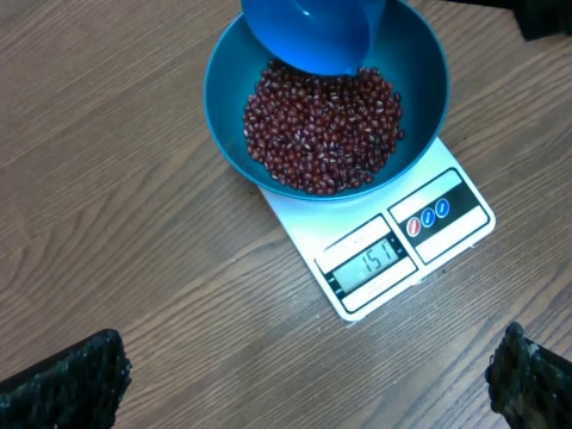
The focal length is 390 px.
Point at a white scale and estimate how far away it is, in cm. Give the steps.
Location: (374, 240)
Edge pixels: (304, 259), (457, 162)
Size in the image = √((457 − 304)² + (259 − 162)²) = 181 px
Actual size ≈ 15.2 cm
Depth = focal length × actual size ÷ size in the image = 390 × 15.2 ÷ 181 = 32.8 cm
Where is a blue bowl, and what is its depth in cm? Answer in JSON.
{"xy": [408, 58], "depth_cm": 29.9}
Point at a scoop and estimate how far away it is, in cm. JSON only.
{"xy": [318, 33], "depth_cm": 28.9}
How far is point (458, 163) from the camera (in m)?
0.326
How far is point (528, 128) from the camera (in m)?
0.350
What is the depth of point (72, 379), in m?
0.075
